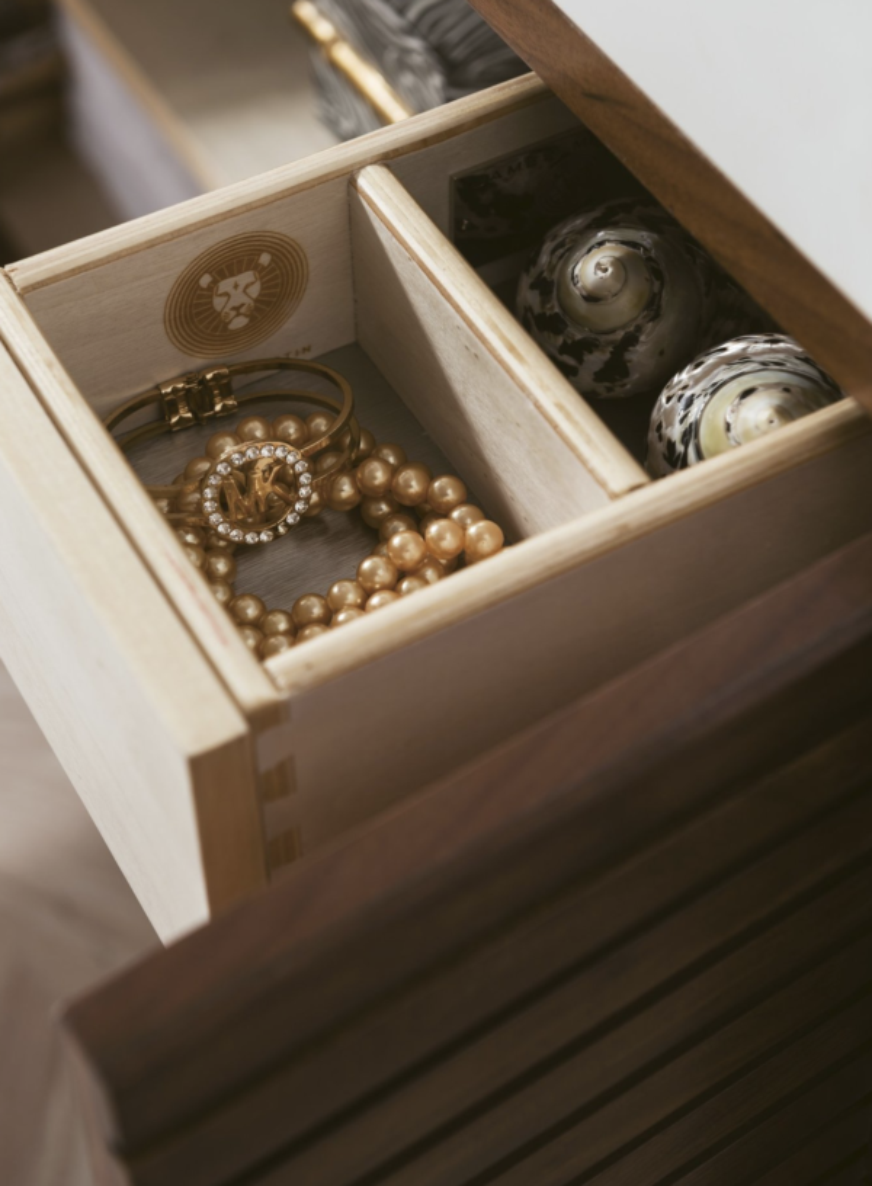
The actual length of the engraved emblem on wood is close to 4.2 cm.
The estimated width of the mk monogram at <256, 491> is 3.1 cm.
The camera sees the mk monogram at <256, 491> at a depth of 50.6 cm.
